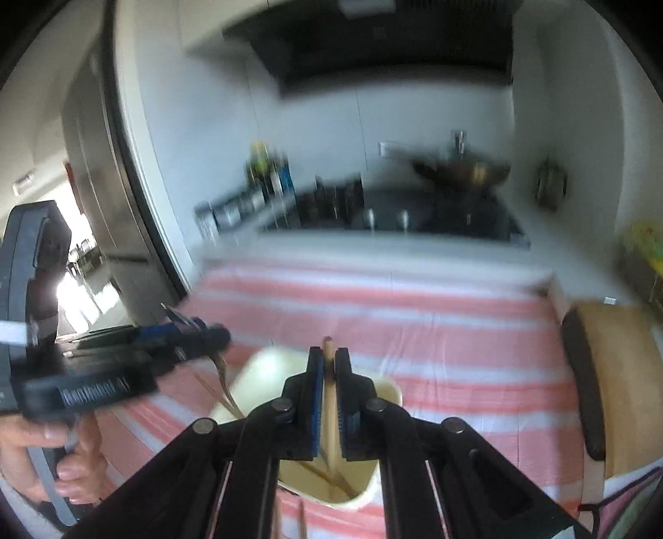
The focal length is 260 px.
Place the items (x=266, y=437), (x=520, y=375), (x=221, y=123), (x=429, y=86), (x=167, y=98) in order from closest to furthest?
1. (x=266, y=437)
2. (x=520, y=375)
3. (x=167, y=98)
4. (x=429, y=86)
5. (x=221, y=123)

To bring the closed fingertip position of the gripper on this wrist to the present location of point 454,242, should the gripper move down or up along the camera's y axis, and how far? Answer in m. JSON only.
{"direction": "up", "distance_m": 0.136}

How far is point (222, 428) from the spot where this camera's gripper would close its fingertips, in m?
0.070

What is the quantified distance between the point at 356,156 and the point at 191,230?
704 millimetres

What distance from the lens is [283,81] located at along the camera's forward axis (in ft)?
2.435

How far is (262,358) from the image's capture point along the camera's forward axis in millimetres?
263

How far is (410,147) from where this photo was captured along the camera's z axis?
2.782ft

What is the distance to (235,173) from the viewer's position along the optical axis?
36.37 inches

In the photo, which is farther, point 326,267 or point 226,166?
point 226,166

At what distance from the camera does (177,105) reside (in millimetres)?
583

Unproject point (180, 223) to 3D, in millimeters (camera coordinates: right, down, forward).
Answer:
(-487, -208, 726)

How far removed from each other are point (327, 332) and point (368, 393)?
1.185 ft

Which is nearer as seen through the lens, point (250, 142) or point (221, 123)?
point (221, 123)

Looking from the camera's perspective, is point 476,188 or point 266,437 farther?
point 476,188

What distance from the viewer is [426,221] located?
2.045 ft

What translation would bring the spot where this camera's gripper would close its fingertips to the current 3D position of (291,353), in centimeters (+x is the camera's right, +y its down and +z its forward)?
(-4.0, 3.6, 13.7)

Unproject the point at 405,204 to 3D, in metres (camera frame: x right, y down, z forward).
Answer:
(0.246, -0.257, 0.742)

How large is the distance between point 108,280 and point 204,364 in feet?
5.997

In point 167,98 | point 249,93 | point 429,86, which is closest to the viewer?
point 167,98

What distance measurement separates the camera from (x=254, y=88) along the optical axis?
0.870 metres

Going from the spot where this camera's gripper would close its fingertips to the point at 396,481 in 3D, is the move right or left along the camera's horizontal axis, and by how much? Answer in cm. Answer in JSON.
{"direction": "right", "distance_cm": 1.6}

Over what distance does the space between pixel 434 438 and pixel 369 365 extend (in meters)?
0.321

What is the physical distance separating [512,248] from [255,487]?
629mm

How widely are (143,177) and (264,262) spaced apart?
47.9cm

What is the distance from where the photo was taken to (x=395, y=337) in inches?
16.18

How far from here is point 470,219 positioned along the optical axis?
0.601 m

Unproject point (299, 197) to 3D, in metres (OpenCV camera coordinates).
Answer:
(-0.094, -0.299, 0.814)
